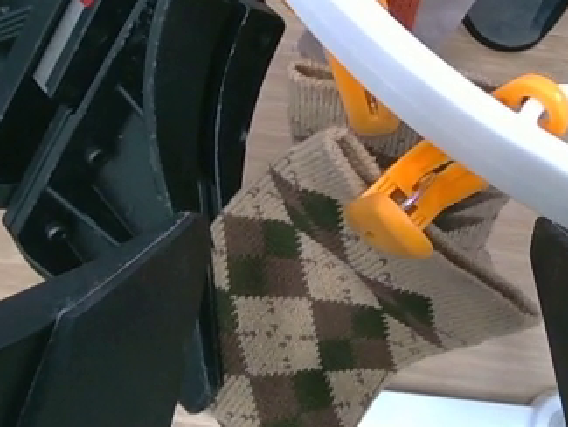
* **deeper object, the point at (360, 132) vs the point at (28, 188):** point at (28, 188)
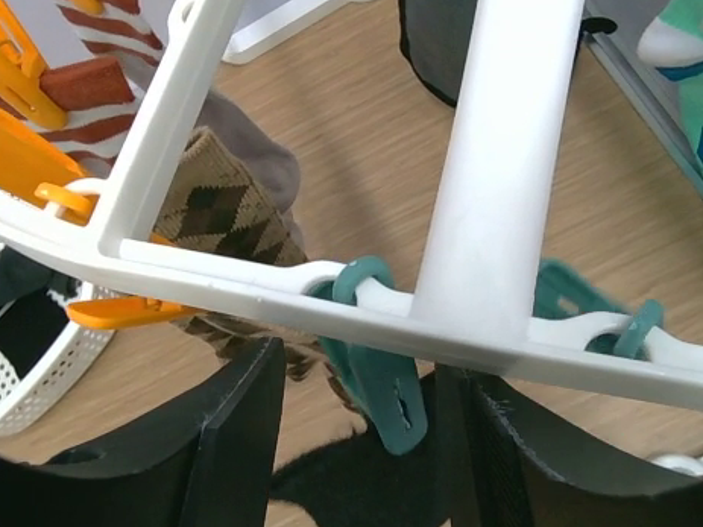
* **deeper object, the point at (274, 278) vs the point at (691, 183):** point at (691, 183)
